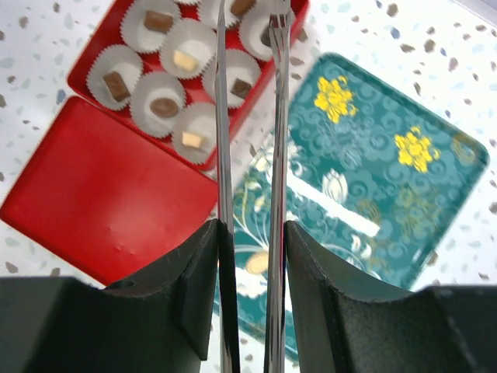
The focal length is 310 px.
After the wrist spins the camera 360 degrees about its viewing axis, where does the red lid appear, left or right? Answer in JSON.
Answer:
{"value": "left"}
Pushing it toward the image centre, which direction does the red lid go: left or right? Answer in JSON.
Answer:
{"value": "right"}
